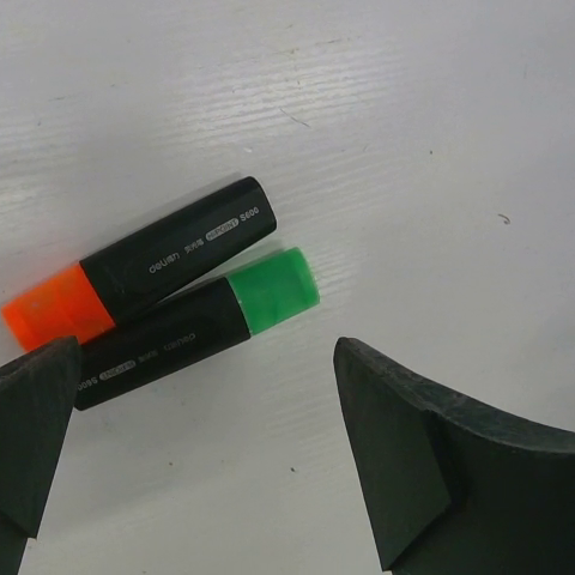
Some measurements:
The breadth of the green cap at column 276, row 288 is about 3.1 cm.
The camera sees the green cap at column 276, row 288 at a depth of 18.2 cm.
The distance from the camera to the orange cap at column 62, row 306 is 16.3 cm.
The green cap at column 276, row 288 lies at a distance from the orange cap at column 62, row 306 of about 7.9 cm.
